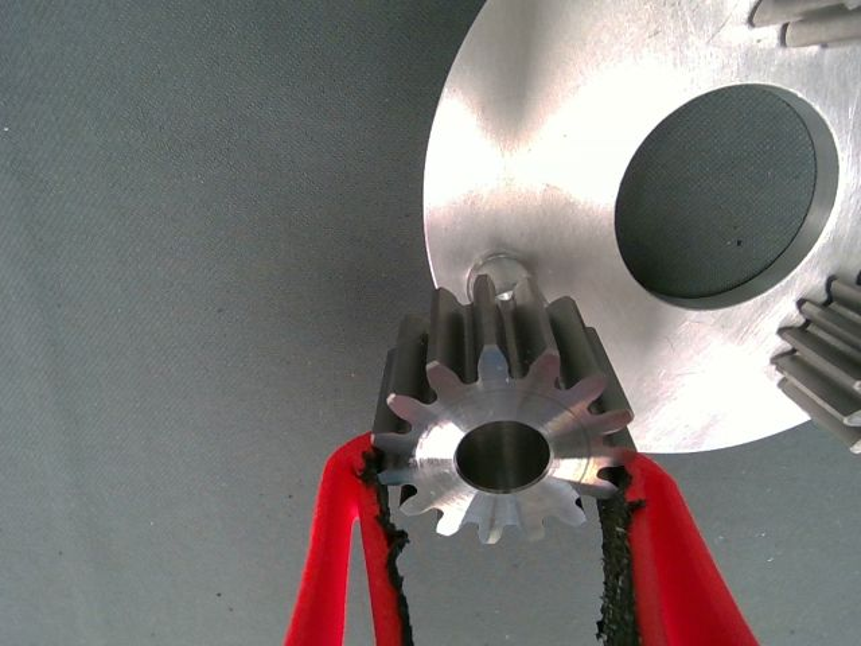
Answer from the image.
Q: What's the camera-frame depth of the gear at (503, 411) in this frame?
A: 8.2 cm.
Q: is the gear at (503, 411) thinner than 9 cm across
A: Yes.
